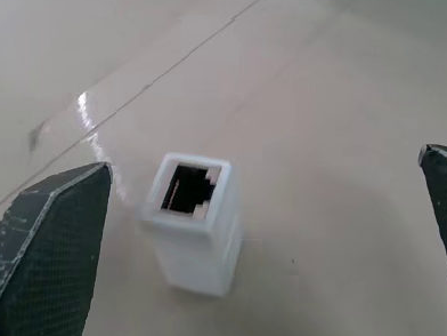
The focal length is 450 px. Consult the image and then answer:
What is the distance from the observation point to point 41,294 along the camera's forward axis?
0.221 ft

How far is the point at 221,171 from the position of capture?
0.106 meters

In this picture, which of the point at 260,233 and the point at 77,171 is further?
the point at 260,233

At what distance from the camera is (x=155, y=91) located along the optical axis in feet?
0.576

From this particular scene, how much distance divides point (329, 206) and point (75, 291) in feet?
0.242

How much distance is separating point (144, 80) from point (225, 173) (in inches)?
3.52

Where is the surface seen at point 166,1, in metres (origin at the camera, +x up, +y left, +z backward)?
(0.082, 0.028, -0.218)

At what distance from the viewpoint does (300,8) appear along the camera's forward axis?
20.1 cm

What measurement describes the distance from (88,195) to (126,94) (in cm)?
9.7

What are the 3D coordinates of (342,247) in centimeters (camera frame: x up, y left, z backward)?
(-2.1, -3.1, -11.8)

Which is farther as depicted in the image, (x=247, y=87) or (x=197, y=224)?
(x=247, y=87)

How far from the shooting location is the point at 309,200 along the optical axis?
0.130 m

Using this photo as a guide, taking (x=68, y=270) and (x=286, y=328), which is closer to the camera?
(x=68, y=270)

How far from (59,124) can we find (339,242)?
0.111m

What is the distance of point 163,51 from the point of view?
19.2 cm

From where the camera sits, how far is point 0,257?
0.206ft

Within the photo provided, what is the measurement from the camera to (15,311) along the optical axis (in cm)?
6.1

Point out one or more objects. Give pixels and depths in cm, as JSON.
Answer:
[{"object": "white coupler", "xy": [193, 224], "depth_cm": 9.9}]
